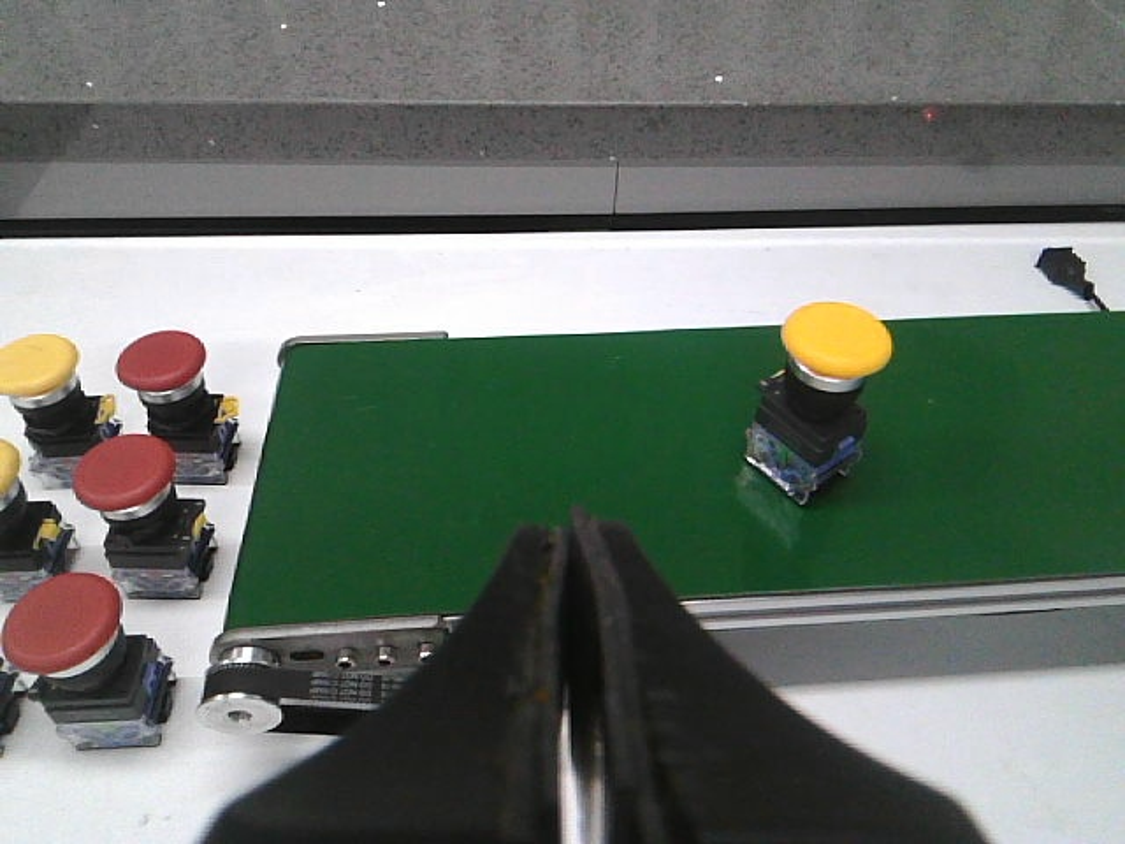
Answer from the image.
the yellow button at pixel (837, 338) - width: 3.7 cm
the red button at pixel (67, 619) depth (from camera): 30.0 cm
